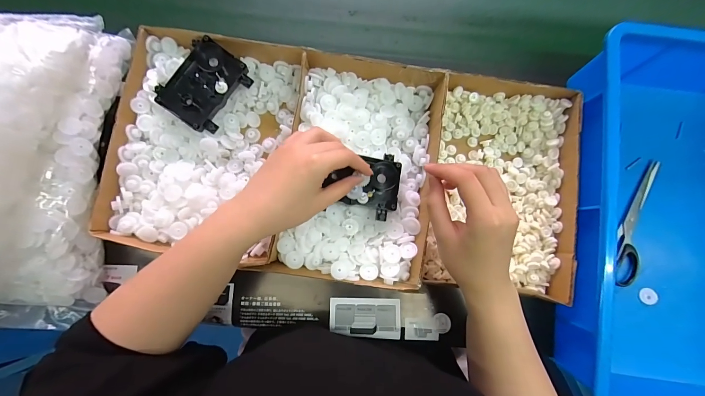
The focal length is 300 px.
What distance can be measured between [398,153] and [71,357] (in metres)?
0.377

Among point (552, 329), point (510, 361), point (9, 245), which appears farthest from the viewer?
point (552, 329)

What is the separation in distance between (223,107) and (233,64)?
0.174 feet

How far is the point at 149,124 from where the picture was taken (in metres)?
0.366

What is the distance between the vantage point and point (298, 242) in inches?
13.89

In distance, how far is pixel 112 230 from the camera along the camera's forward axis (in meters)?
0.359

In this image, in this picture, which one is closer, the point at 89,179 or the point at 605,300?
the point at 605,300

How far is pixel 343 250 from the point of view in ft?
1.184

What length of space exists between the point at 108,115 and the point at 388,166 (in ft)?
1.125

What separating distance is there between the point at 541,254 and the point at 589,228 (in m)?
0.059

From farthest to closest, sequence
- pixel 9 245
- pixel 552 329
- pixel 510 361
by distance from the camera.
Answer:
pixel 552 329 > pixel 9 245 > pixel 510 361

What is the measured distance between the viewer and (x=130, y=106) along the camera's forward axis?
359mm

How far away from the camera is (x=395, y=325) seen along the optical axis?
0.376 m

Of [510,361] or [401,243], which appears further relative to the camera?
[401,243]

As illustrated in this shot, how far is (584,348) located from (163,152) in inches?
20.73

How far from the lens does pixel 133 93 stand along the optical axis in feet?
1.185

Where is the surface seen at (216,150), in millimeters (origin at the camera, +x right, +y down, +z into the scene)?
(-171, -59, 380)

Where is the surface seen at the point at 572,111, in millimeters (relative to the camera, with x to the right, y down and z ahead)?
(265, -105, 364)

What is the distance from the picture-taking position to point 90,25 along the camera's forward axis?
1.138 feet

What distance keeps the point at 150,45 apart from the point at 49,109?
0.418 feet

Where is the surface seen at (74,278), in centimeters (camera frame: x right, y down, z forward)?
(-31.4, 9.1, 34.0)

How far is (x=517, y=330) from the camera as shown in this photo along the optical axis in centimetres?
29.2

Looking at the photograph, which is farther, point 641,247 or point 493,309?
point 641,247
